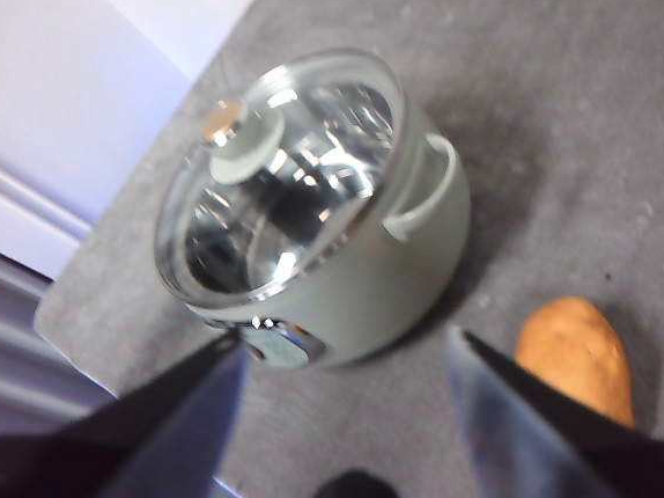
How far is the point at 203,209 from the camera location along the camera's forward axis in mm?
477

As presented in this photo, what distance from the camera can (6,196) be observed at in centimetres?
120.0

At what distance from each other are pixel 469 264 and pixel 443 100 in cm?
20.5

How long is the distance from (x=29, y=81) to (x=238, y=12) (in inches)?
19.04

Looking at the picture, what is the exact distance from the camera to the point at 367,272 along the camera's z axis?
341 mm

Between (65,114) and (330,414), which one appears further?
(65,114)

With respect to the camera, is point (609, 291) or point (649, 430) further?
point (609, 291)

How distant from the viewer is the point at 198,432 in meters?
0.100

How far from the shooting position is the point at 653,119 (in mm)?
392

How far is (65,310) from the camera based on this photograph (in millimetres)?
775

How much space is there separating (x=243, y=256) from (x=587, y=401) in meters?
0.312

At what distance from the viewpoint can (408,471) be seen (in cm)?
36.8

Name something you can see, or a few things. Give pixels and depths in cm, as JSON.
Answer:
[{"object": "pot", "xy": [329, 240], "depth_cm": 32.8}, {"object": "potato", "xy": [576, 356], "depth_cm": 29.1}]

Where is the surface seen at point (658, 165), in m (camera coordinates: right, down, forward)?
(0.238, -0.061, 0.373)

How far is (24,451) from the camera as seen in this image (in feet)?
0.188

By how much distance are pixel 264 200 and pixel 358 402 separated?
0.680 ft

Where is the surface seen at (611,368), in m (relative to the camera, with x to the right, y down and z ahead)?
(0.153, 0.066, 0.285)

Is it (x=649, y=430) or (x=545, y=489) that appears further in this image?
(x=649, y=430)
